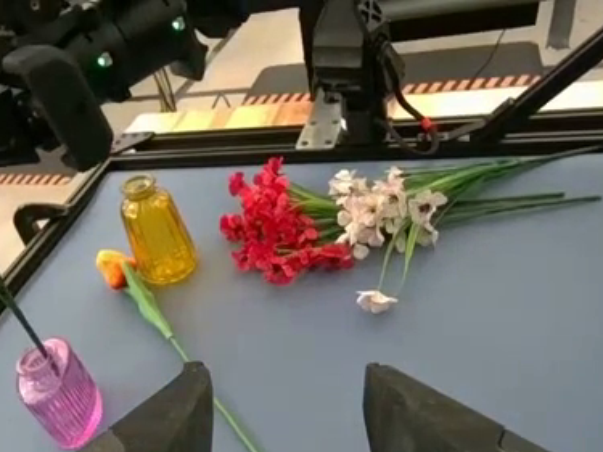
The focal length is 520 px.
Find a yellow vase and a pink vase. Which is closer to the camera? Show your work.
Yellow vase: at (153, 230), depth ≈ 52.0 cm
Pink vase: at (58, 391), depth ≈ 40.1 cm
Comparison: 40.1 < 52.0
Answer: pink vase
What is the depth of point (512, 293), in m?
0.448
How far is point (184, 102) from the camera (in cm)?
308.4
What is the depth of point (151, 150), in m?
0.789
